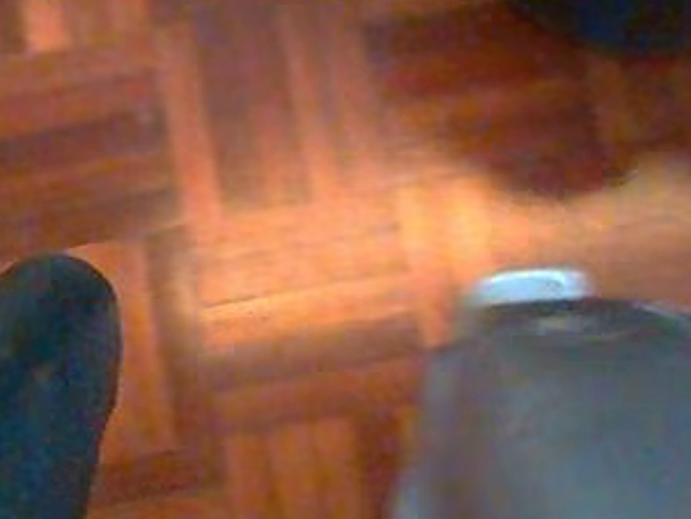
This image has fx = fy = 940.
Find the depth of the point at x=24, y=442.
7.1 centimeters
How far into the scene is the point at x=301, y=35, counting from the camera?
62.6 centimeters
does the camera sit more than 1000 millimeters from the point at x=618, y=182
No
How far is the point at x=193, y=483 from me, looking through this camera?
59.3 centimeters
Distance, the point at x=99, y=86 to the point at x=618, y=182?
34.9 centimeters
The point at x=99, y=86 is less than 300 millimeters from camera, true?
No
